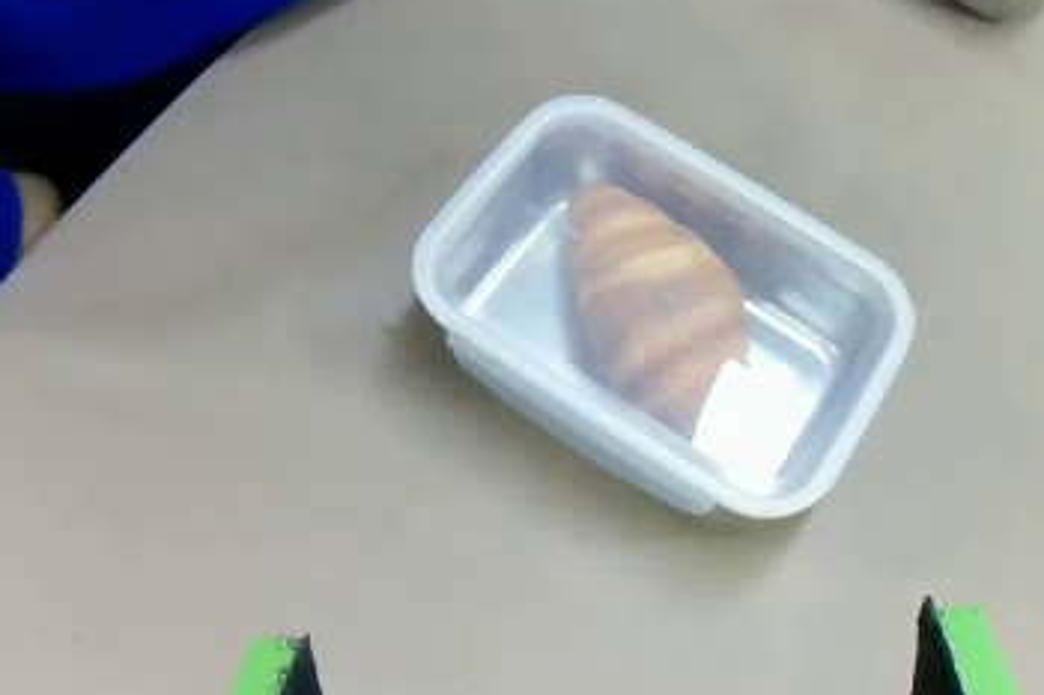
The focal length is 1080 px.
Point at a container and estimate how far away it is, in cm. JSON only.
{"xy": [520, 272], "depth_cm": 49.7}
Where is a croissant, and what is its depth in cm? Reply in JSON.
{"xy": [660, 302], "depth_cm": 45.2}
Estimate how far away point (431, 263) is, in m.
0.44
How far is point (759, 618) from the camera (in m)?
0.44
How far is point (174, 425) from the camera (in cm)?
44.5
